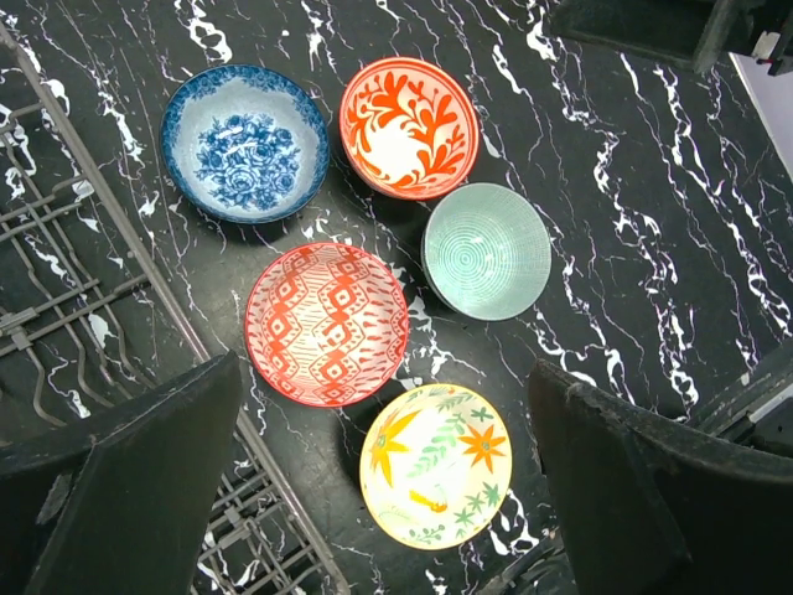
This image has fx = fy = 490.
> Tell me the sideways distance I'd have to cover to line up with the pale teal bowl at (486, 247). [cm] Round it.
Right: 9 cm
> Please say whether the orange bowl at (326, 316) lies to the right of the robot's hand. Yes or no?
No
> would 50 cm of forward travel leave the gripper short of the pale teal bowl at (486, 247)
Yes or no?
No
